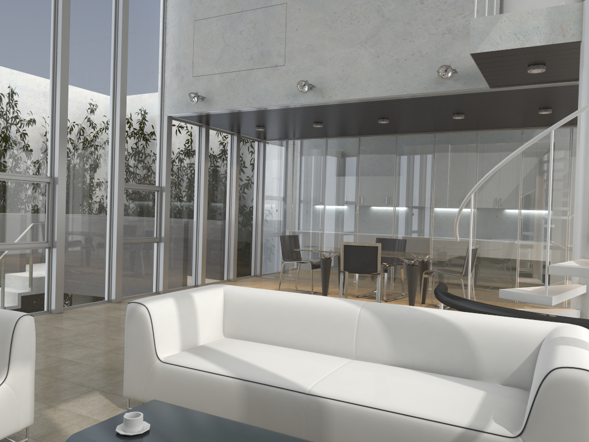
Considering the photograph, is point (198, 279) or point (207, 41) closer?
point (207, 41)

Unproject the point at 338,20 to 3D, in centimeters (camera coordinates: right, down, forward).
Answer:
(55, -249, 633)

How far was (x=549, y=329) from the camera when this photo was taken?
9.14 ft

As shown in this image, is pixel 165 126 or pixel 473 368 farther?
pixel 165 126

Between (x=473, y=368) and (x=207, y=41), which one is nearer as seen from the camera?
(x=473, y=368)

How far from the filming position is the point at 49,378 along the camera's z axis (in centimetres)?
378

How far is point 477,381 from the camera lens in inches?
111

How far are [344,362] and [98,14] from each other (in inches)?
226

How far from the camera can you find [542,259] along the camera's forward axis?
7.73 metres

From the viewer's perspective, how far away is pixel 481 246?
8.16 metres

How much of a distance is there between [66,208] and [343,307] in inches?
172

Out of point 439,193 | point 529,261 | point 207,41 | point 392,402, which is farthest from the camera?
point 439,193

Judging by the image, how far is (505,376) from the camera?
110 inches

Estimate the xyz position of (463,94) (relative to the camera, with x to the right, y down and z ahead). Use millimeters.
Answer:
(1936, -1443, 5829)

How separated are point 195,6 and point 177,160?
90.0 inches

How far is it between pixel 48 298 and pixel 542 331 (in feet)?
17.9

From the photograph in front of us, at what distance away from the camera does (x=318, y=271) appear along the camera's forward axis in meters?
9.53

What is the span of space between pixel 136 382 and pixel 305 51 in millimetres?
4774

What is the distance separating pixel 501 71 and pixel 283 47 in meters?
2.91

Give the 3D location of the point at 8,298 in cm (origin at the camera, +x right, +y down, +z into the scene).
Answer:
(-318, 86, 568)

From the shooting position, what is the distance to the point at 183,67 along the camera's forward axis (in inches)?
295

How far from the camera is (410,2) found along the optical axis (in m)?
5.90

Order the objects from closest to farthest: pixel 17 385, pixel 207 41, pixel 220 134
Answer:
pixel 17 385 → pixel 207 41 → pixel 220 134
